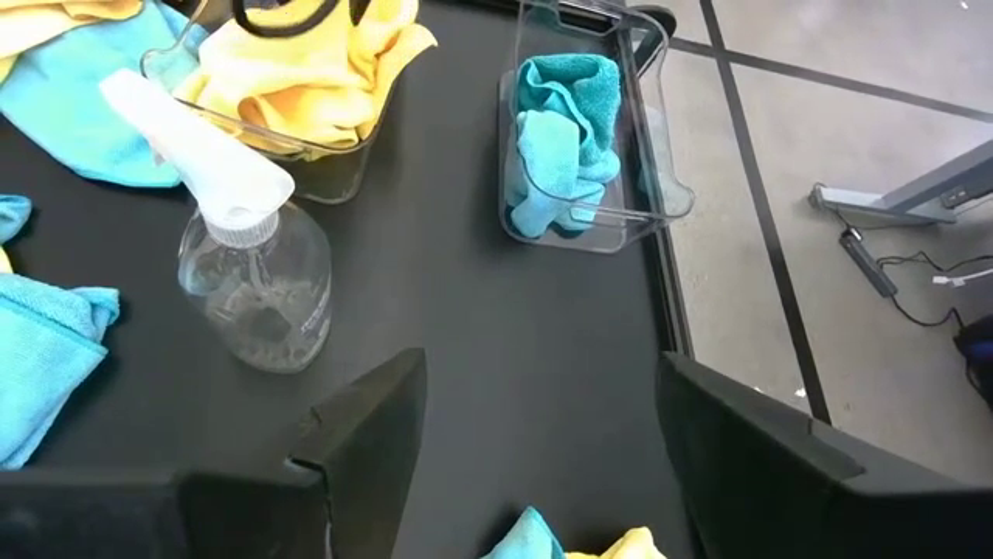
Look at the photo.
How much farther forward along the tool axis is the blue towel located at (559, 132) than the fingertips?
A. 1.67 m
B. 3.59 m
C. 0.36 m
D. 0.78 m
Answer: C. 0.36 m
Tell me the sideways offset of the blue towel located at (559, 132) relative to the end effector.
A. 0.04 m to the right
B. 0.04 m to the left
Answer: A. 0.04 m to the right
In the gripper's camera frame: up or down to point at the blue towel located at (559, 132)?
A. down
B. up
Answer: B. up
